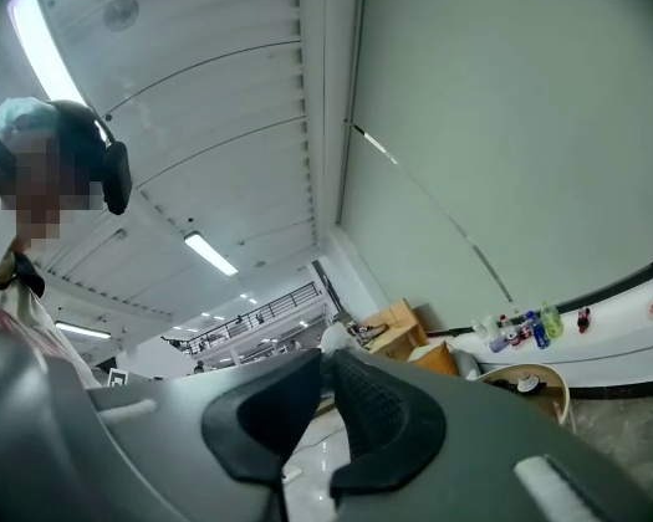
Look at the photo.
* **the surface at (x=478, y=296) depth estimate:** 113 centimeters
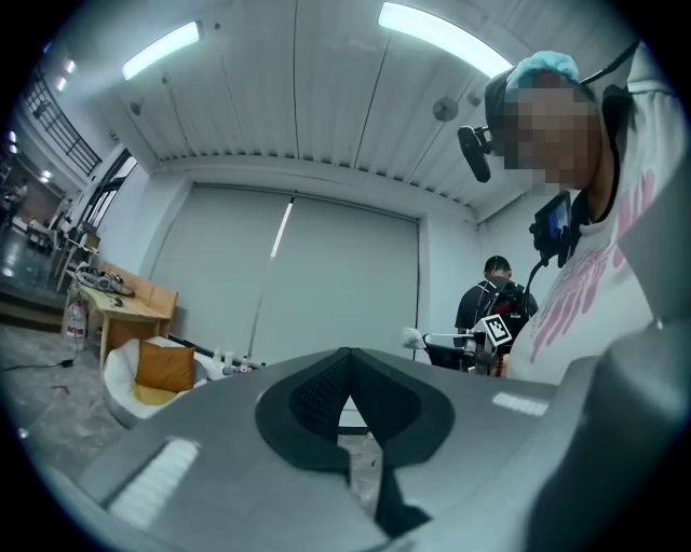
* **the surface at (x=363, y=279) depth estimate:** 183 centimeters
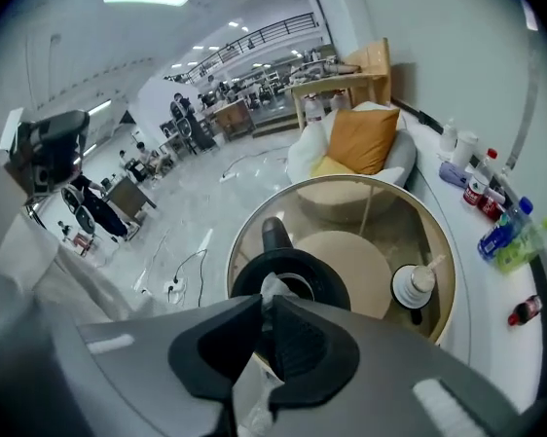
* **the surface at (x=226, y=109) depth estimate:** 269 centimeters
